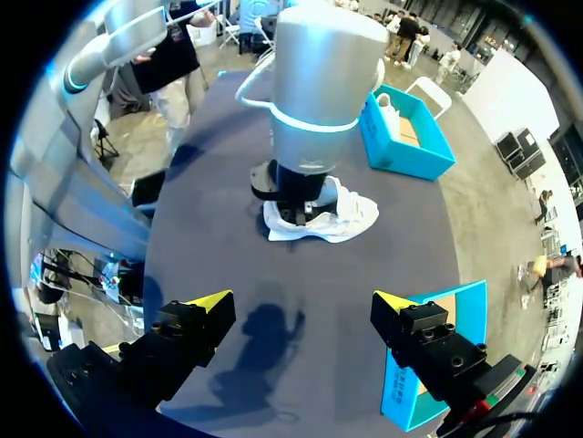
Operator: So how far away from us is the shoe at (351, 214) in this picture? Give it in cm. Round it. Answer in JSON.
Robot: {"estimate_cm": 42}
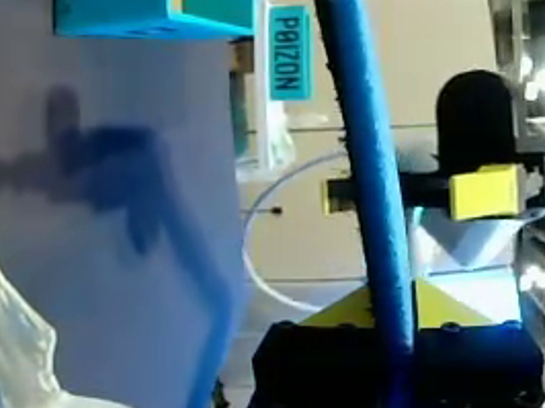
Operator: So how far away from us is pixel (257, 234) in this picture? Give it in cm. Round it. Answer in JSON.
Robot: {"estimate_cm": 237}
